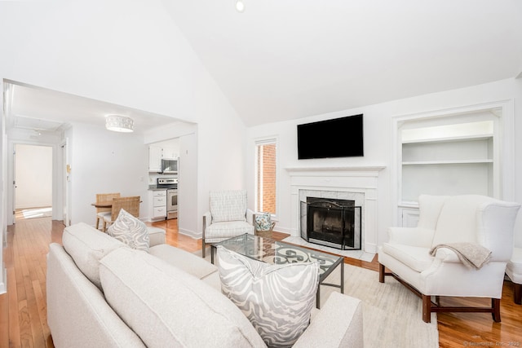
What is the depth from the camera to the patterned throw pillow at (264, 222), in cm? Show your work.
Edge pixels: (263, 212), (263, 231)
Actual span parallel to the image plane: about 32.7 cm
Span in the image = 231 - 212 = 19 px
Focal length: about 210 px
Depth = focal length * actual span / span in the image = 210 * 32.7 / 19 = 361.4 cm
